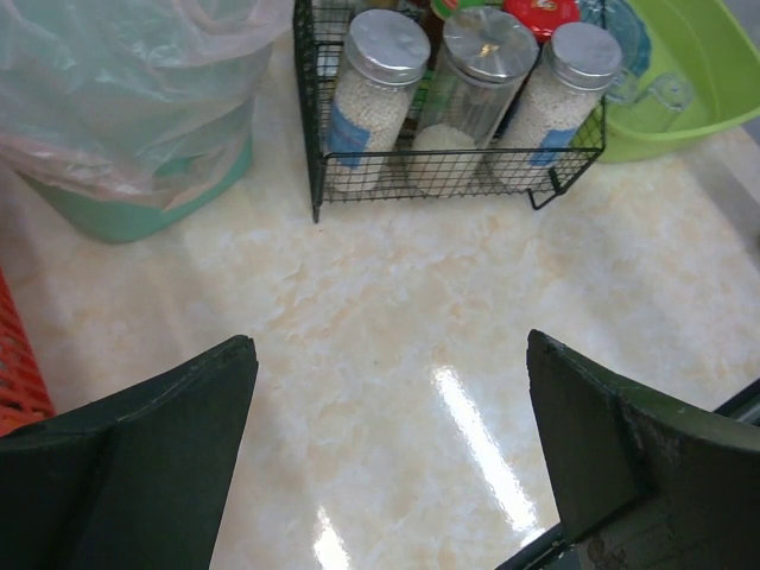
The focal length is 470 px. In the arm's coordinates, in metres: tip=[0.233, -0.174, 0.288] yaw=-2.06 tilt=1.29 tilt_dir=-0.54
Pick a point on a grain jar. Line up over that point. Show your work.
Grain jar: pixel (386, 52)
Spot straight below the gripper: (333, 433)
Error right in the image ≈ 0.011 m
Error up in the image ≈ 0.222 m
Image right, in the arm's axes = (cos(yaw), sin(yaw)) = (cos(-2.06), sin(-2.06)) = (-0.470, -0.883)
Image up, in the arm's axes = (-sin(yaw), cos(yaw)) = (0.883, -0.470)
Move = error right · image right + error up · image up = 0.011 · (-0.470, -0.883) + 0.222 · (0.883, -0.470) = (0.191, -0.114) m
Target = tip + move = (0.233, -0.174) + (0.191, -0.114) = (0.424, -0.288) m
Length of the move = √(0.191² + (-0.114)²) = 0.222 m
Already lined up (within 0.02 m)? 0.222 ≥ 0.02, so no
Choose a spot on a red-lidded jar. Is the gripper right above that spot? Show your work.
Red-lidded jar: pixel (542, 17)
Spot straight below the gripper: (333, 433)
Error right in the image ≈ 0.142 m
Error up in the image ≈ 0.310 m
Image right, in the arm's axes = (cos(yaw), sin(yaw)) = (cos(-2.06), sin(-2.06)) = (-0.470, -0.883)
Image up, in the arm's axes = (-sin(yaw), cos(yaw)) = (0.883, -0.470)
Move = error right · image right + error up · image up = 0.142 · (-0.470, -0.883) + 0.310 · (0.883, -0.470) = (0.207, -0.271) m
Target = tip + move = (0.233, -0.174) + (0.207, -0.271) = (0.440, -0.445) m
Length of the move = √(0.207² + (-0.271)²) = 0.341 m
Lined up (within 0.02 m)? 0.341 ≥ 0.02, so no
